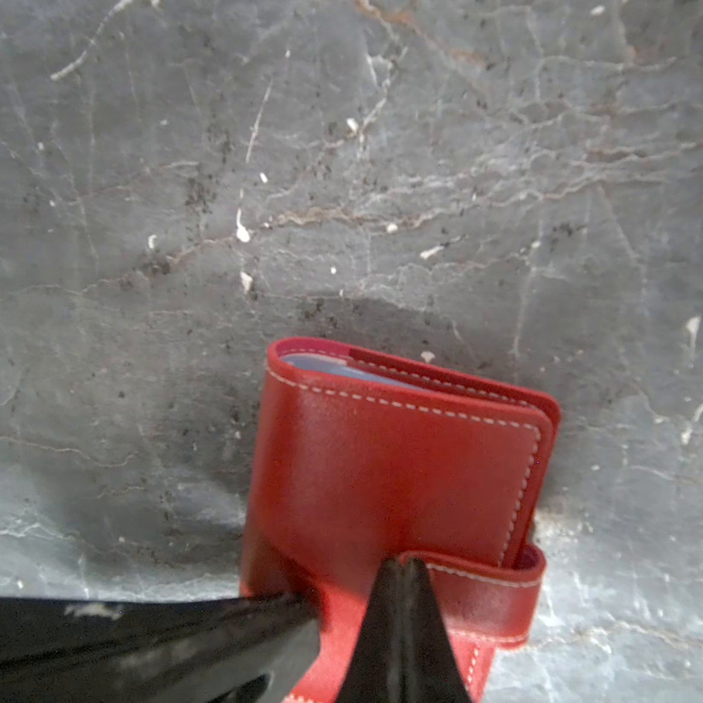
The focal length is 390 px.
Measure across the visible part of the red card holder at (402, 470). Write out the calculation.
True size ≈ 7.8 cm
Edges: (247, 512), (540, 551)
Apparent size = √((540 − 247)² + (551 − 512)²) = 296 px
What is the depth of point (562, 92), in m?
0.092
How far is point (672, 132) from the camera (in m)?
0.090
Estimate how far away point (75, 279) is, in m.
0.120
